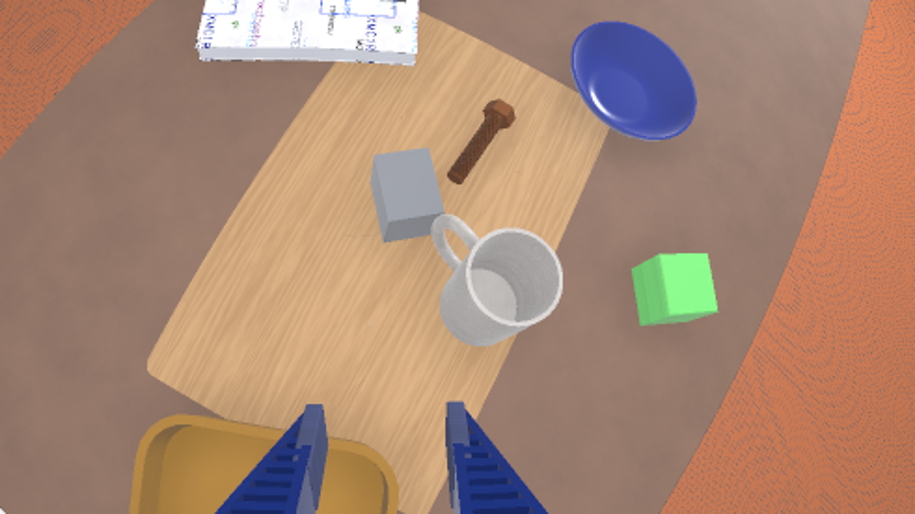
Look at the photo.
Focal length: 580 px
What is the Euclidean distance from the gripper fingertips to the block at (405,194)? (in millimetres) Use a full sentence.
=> The gap between the jaw tips and the block at (405,194) is about 282 millimetres.
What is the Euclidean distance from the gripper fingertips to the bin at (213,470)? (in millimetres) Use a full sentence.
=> The gap between the jaw tips and the bin is about 299 millimetres.
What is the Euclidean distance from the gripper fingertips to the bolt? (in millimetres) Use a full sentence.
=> The gap between the jaw tips and the bolt is about 366 millimetres.
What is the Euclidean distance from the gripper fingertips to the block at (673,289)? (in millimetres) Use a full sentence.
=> The gap between the jaw tips and the block at (673,289) is about 355 millimetres.
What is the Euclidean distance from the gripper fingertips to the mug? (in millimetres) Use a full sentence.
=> The gap between the jaw tips and the mug is about 318 millimetres.
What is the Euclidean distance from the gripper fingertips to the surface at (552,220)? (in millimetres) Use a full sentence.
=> The gap between the jaw tips and the surface at (552,220) is about 368 millimetres.
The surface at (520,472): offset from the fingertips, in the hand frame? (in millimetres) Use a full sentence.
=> I can touch the surface at (520,472) with my fingertips by moving 98 millimetres right, 210 millimetres down and 205 millimetres forward.
